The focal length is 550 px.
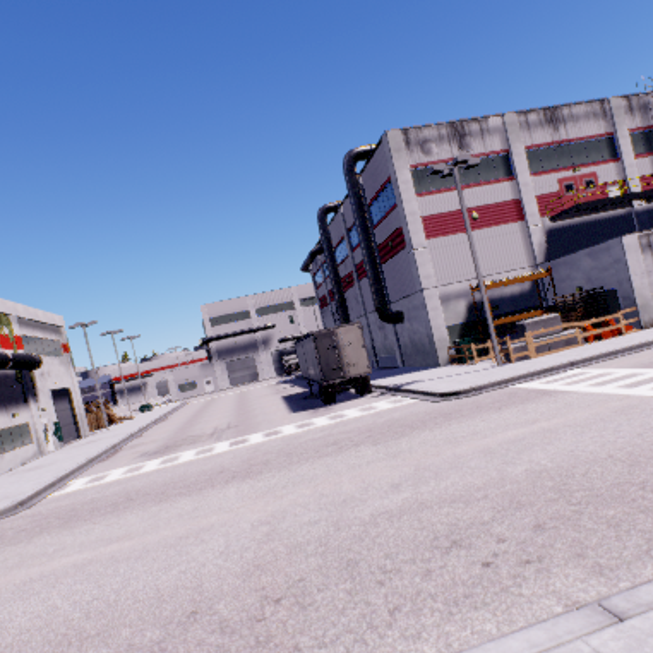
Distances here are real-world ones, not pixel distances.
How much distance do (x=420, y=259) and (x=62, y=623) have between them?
28714 millimetres

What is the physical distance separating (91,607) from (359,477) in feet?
19.1

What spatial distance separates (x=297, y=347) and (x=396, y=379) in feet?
36.2

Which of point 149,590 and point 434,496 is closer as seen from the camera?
point 149,590

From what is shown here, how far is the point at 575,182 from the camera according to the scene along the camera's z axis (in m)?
35.9

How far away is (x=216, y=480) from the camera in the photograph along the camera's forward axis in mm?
15754

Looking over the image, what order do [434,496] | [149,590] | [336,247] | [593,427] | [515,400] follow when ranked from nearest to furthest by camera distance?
1. [149,590]
2. [434,496]
3. [593,427]
4. [515,400]
5. [336,247]

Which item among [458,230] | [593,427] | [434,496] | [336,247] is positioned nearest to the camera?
[434,496]

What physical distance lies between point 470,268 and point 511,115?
1042 centimetres

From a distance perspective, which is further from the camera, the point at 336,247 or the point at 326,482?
the point at 336,247

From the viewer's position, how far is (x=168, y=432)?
1400 inches

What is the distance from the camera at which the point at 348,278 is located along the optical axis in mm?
53489

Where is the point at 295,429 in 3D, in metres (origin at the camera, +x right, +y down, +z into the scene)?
(-1.21, 4.30, 22.73)

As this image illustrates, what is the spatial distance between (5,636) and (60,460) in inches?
1000

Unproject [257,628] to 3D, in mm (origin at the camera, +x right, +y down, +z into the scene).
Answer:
(-775, 3502, 6294)

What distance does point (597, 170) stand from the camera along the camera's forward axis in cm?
3624

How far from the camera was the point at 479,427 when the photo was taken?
47.0 feet

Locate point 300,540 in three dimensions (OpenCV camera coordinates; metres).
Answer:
(-0.39, 3.52, 8.92)

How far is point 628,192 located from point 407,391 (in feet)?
76.6

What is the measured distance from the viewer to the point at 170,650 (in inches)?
248

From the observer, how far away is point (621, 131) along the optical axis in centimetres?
3650

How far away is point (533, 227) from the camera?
35.0 metres

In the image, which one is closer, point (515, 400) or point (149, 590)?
point (149, 590)
